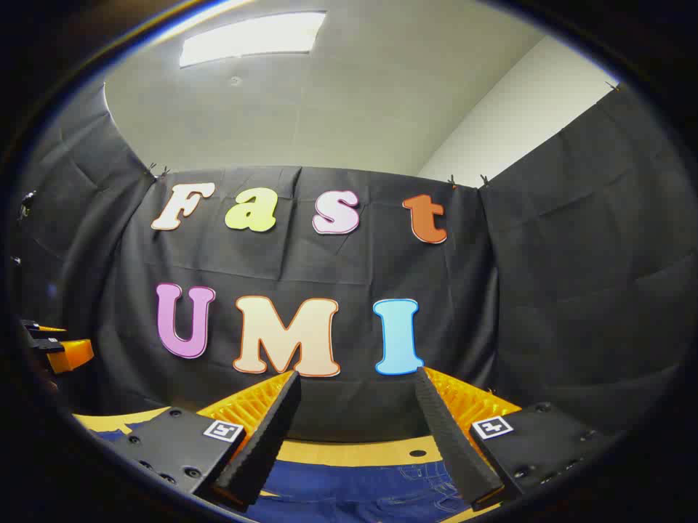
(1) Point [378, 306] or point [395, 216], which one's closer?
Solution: Of point [395, 216] and point [378, 306], the lower depth value goes to point [378, 306].
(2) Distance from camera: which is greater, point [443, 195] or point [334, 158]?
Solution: In terms of distance to the camera, between point [443, 195] and point [334, 158] the larger belongs to point [334, 158].
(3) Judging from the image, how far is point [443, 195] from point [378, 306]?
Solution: distance from point [443, 195] to point [378, 306] is roughly 26.2 inches
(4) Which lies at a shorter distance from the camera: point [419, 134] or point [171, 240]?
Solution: Comparing point [419, 134] with point [171, 240], the nearer to the camera is point [171, 240].
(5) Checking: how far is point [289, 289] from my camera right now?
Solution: Looking through the camera, point [289, 289] is about 29.4 inches away.
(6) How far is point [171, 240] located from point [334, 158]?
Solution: The real-world distance between point [171, 240] and point [334, 158] is approximately 74.9 inches.
